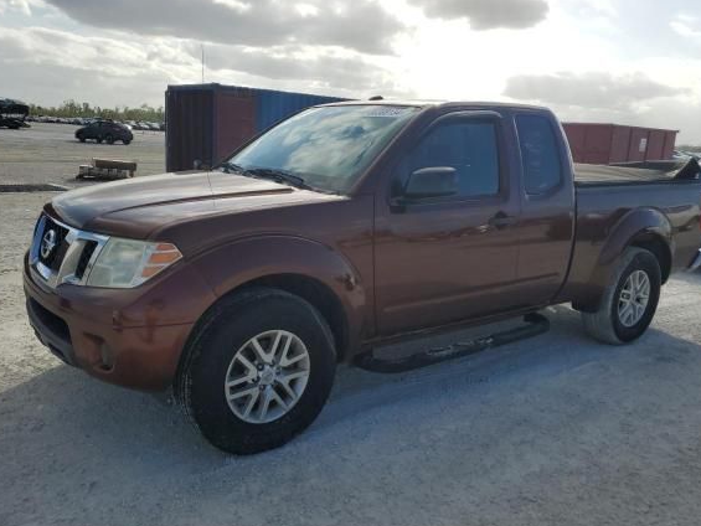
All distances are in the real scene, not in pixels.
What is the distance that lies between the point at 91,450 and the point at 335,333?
1401mm

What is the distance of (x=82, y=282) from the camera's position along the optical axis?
119 inches

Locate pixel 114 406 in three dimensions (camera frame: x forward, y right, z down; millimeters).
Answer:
(3669, -1364, 829)

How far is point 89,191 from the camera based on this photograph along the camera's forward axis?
3.74 meters

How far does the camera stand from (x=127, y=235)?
296 centimetres

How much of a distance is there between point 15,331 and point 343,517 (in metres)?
3.16

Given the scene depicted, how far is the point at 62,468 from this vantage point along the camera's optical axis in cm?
304

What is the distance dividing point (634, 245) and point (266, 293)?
3481 millimetres

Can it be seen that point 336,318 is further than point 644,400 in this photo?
No

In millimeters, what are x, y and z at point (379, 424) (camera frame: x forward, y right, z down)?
(3654, 163, 927)

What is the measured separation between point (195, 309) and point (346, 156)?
142 cm

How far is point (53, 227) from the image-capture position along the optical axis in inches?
135

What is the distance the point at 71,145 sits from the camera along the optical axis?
1359 inches

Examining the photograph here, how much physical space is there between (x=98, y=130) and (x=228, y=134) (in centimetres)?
2931

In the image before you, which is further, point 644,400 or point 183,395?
point 644,400

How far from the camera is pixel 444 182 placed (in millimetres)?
3512

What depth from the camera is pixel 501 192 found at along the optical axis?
4165mm

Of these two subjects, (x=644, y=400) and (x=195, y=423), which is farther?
(x=644, y=400)

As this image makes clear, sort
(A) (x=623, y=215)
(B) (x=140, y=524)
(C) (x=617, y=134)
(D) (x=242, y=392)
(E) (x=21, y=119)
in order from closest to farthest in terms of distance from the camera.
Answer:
(B) (x=140, y=524) → (D) (x=242, y=392) → (A) (x=623, y=215) → (C) (x=617, y=134) → (E) (x=21, y=119)

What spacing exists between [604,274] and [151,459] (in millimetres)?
3553

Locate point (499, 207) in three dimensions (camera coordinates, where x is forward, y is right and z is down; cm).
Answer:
(411, 96, -35)

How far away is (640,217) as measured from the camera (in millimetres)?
5075

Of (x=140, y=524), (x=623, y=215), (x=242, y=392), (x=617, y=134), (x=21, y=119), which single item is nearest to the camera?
(x=140, y=524)
